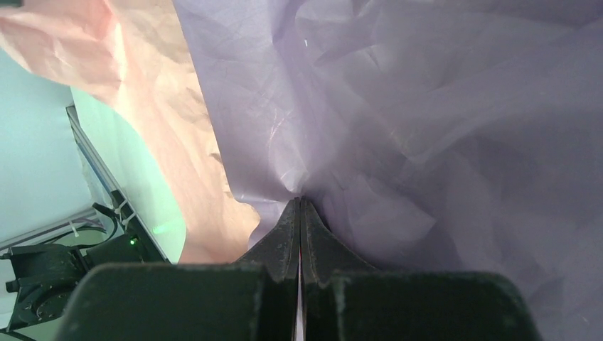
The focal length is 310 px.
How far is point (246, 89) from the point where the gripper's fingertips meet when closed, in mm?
63

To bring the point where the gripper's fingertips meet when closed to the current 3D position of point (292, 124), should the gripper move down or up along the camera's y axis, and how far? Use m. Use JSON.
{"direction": "up", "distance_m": 0.037}

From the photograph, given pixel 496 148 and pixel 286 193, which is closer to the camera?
pixel 496 148

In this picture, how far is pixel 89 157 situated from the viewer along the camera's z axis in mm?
535

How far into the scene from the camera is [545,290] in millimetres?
86

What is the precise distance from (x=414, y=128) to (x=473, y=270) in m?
0.050

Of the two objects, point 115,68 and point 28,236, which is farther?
point 28,236

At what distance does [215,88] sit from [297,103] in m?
0.057

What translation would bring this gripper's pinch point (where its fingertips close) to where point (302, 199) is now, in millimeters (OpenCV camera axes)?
(1, -3, -5)

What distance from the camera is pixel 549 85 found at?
7.2 cm

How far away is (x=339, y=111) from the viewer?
0.116 metres

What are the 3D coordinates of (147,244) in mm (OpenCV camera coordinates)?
(-211, 99, 411)

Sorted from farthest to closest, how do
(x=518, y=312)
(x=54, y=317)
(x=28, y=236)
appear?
(x=28, y=236), (x=54, y=317), (x=518, y=312)

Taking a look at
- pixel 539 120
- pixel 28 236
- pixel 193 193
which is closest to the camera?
pixel 539 120

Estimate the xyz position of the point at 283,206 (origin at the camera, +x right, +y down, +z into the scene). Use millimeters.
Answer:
(-11, 18, 158)

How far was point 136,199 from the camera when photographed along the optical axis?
1.308 ft

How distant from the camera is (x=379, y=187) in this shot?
11.4 centimetres

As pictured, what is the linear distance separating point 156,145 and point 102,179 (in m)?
0.332

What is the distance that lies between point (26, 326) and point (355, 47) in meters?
0.440

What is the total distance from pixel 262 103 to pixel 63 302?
36.9 cm

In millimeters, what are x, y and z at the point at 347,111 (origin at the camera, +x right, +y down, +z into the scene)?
(16, -22, 114)

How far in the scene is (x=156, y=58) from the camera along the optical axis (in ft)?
0.662

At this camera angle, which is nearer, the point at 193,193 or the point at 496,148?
the point at 496,148

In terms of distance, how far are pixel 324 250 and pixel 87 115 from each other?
0.489 meters

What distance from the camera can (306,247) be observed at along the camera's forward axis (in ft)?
0.291

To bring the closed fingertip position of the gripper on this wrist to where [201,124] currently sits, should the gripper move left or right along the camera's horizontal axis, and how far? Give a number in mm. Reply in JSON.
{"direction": "left", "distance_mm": 62}

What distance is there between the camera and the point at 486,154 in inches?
3.36
